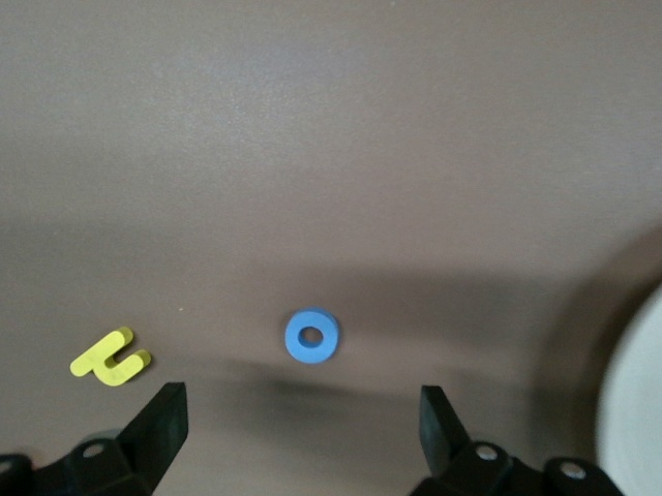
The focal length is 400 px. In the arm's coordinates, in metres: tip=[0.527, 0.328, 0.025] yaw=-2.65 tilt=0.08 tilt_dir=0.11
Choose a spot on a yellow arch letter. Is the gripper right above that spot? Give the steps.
Yellow arch letter: pixel (111, 358)
Spot straight below the gripper: (315, 366)
Gap right in the picture ≈ -0.102 m
Gap up in the picture ≈ 0.004 m
Picture right, in the arm's axes = (cos(yaw), sin(yaw)) = (cos(-2.65), sin(-2.65)) = (-0.882, -0.472)
Picture up, in the arm's axes = (-sin(yaw), cos(yaw)) = (0.472, -0.882)
Move = gap right * picture right + gap up * picture up = -0.102 * (-0.882, -0.472) + 0.004 * (0.472, -0.882) = (0.092, 0.045) m
Target = tip + move = (0.527, 0.328) + (0.092, 0.045) = (0.619, 0.373) m
Distance to move = sqrt(0.092^2 + 0.045^2) = 0.102 m
Lined up (within 0.02 m)? 0.102 >= 0.02, so no
